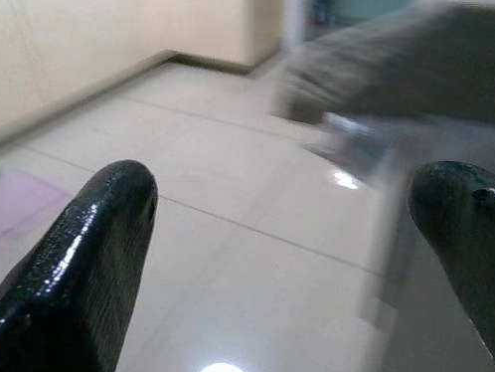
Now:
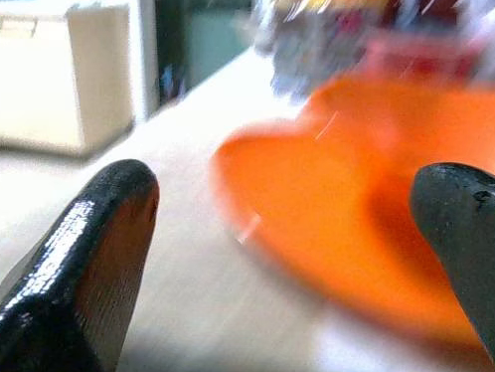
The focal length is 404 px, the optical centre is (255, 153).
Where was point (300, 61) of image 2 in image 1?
out of view
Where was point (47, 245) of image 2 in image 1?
on the gripper
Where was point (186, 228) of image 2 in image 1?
out of view
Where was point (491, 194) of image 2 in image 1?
on the gripper
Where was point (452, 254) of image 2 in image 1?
on the gripper
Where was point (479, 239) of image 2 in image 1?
on the gripper
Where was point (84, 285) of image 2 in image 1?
on the gripper
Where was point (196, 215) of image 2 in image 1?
out of view
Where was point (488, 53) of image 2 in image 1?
out of view
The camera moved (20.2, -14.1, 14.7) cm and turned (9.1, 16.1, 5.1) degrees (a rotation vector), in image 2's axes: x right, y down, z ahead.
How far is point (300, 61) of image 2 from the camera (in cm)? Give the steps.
Same point in image 1: out of view, so can't triangulate
Estimated depth ≈ 50.6 cm
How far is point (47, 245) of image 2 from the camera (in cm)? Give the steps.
Same point in image 1: it moves with the camera, so can't triangulate
Estimated depth ≈ 6.4 cm
